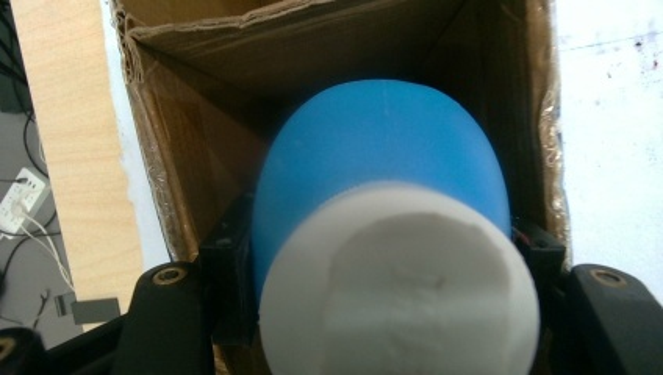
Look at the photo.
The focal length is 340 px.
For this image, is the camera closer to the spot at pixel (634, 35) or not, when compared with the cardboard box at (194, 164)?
No
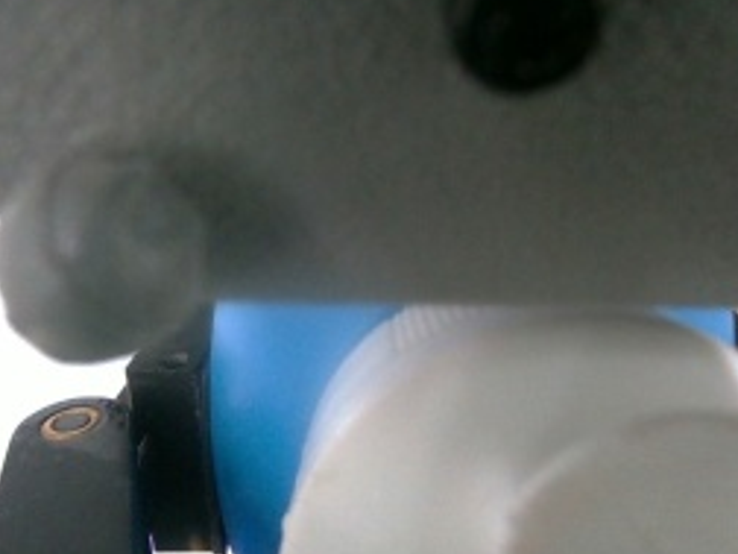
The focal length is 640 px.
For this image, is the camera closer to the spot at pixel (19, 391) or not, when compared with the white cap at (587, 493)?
No
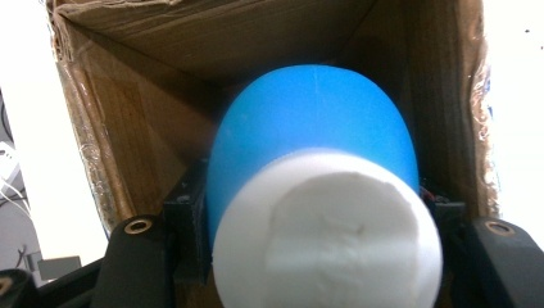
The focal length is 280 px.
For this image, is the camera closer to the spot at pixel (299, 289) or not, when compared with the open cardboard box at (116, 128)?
Yes
